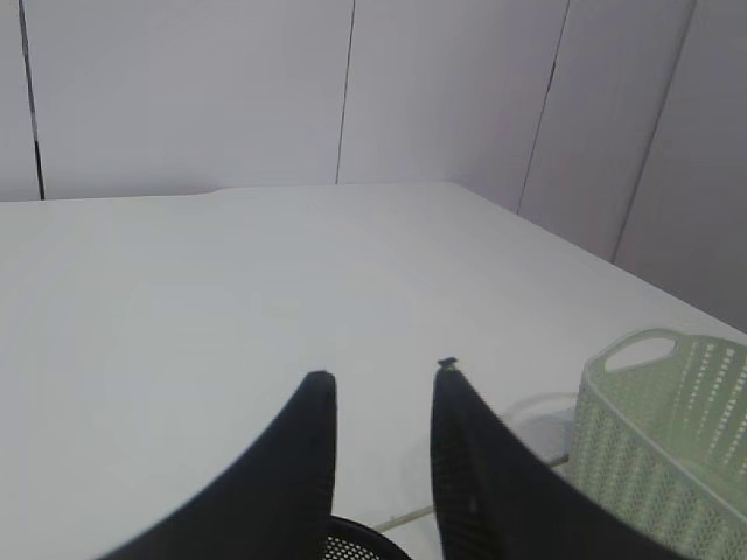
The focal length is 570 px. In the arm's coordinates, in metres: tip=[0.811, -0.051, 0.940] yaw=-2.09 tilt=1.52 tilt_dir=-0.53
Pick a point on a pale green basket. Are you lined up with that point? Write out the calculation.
Pale green basket: at (654, 443)
Going straight down, the gripper lands: below the image
Error right in the image ≈ 0.146 m
Error up in the image ≈ 0.120 m
Image right, in the arm's axes = (cos(yaw), sin(yaw)) = (cos(-2.09), sin(-2.09)) = (-0.496, -0.868)
Image up, in the arm's axes = (-sin(yaw), cos(yaw)) = (0.868, -0.496)
Move = error right × image right + error up × image up = 0.146 × (-0.496, -0.868) + 0.120 × (0.868, -0.496) = (0.032, -0.186) m
New position = tip + move = (0.811, -0.051) + (0.032, -0.186) = (0.843, -0.237) m
Distance to move = √(0.032² + (-0.186)²) = 0.189 m
Lined up (within 0.02 m)? 0.189 ≥ 0.02, so no
